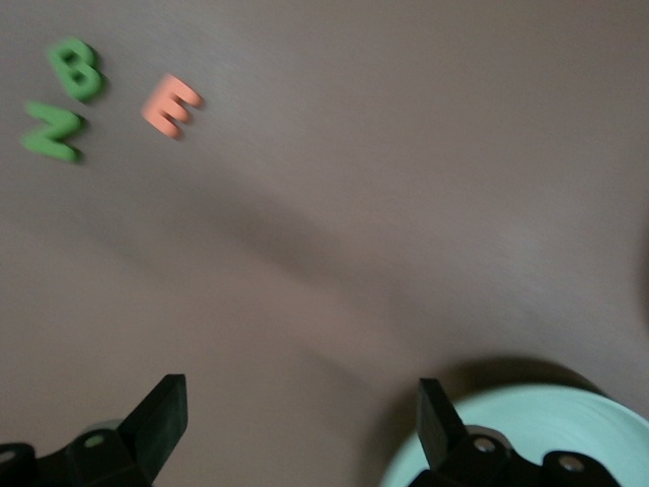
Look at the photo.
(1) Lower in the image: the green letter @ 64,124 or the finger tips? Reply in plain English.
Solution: The finger tips are lower in the image.
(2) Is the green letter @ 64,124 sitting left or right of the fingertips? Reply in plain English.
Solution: Measured against the claw, the green letter @ 64,124 lies left.
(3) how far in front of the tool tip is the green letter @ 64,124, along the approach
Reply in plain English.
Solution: Only counting the approach direction, the green letter @ 64,124 is forward of the fingertip plane by 8.9 centimetres.
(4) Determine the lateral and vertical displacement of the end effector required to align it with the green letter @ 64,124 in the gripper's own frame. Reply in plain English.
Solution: The in-plane displacement from the gripper axis to the green letter @ 64,124 amounts to 15.3 centimetres to the left and 13.2 centimetres up.
